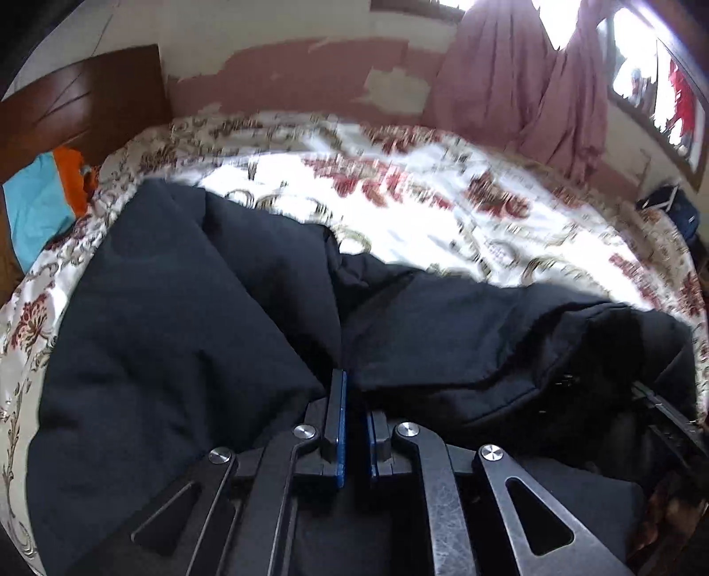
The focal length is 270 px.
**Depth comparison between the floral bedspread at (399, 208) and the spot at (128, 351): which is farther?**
floral bedspread at (399, 208)

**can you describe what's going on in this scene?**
a robot-style gripper is reaching toward a bunched-up piece of dark fabric lying on a bed with a floral cover. behind it there's a wall with patchy pink paint, a pinkish curtain and a bright window. another gripper seems to be at the right edge, by the dark cloth.

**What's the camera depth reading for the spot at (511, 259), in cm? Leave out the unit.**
30.4

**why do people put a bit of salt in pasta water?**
it seasons the pasta while it cooks so it doesn't taste bland.

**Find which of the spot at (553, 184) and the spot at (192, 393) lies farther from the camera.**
spot at (553, 184)

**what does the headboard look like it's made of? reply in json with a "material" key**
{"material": "wood"}

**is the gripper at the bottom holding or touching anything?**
it looks like its jaws are at a fold of the dark fabric, touching or pinching it.

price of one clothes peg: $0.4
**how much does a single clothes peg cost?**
$0.4 each

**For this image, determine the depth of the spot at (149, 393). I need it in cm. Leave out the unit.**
8.3

